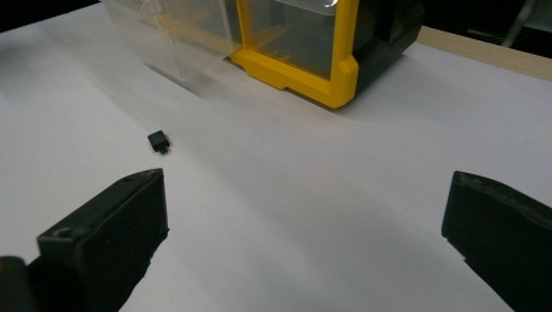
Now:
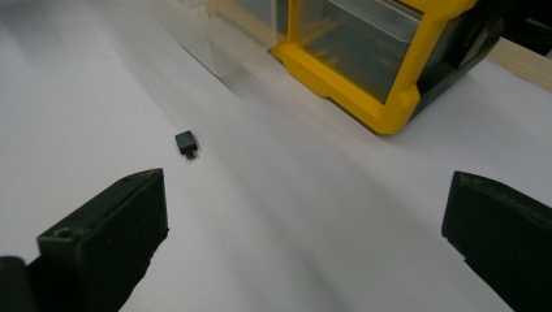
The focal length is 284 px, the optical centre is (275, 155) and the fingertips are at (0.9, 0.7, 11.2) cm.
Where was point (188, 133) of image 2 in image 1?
[159, 133]
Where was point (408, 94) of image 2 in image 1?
[346, 62]
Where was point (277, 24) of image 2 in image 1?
[232, 34]
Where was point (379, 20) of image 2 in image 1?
[308, 3]
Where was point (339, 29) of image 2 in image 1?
[288, 33]
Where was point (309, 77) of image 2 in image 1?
[267, 74]
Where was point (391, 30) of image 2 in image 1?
[318, 9]
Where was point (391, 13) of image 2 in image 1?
out of view
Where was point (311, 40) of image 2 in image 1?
[265, 44]
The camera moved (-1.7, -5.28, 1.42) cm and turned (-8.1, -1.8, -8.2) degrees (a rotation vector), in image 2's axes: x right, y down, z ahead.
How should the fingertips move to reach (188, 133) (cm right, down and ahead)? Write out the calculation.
Same point in image 1: (159, 133)
Lens distortion: small
Without the rotation = (159, 133) rotated by (8.1, 1.8, 8.2) degrees = (174, 76)
Parallax in y = 76 − 133 = -57 px
Pixels from centre = 76 − 155 = -79 px
Depth = (focal length × move down − pixels from centre × move ahead) ÷ parallax = (284 × (-5.28) − (-79) × 1.42) ÷ (-57) = (-1499.52 − (-112.18)) ÷ (-57) = -1387.34 ÷ (-57) = 24.3 cm
Right of the camera = (x − centre x) × depth ÷ focal length = (188 − 275) × 24.3 ÷ 284 = -7.4 cm
Down from the camera = (y − centre y) × depth ÷ focal length = (133 − 155) × 24.3 ÷ 284 = -1.9 cm
Offset = (right, down, depth) − fingertips = (-7.4, -1.9, 24.3) − (0.9, 0.7, 11.2) = (-8.3, -2.6, 13.1) cm
Between the fingers? no
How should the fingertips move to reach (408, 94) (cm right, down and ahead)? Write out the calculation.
Same point in image 1: (346, 62)
Lens distortion: small
Without the rotation = (346, 62) rotated by (8.1, 1.8, 8.2) degrees = (376, 27)
Parallax in y = 27 − 94 = -67 px
Pixels from centre = 27 − 155 = -128 px
Depth = (focal length × move down − pixels from centre × move ahead) ÷ parallax = (284 × (-5.28) − (-128) × 1.42) ÷ (-67) = (-1499.52 − (-181.76)) ÷ (-67) = -1317.76 ÷ (-67) = 19.7 cm
Right of the camera = (x − centre x) × depth ÷ focal length = (408 − 275) × 19.7 ÷ 284 = 9.2 cm
Down from the camera = (y − centre y) × depth ÷ focal length = (94 − 155) × 19.7 ÷ 284 = -4.2 cm
Offset = (right, down, depth) − fingertips = (9.2, -4.2, 19.7) − (0.9, 0.7, 11.2) = (8.3, -4.9, 8.5) cm
Between the fingers? no
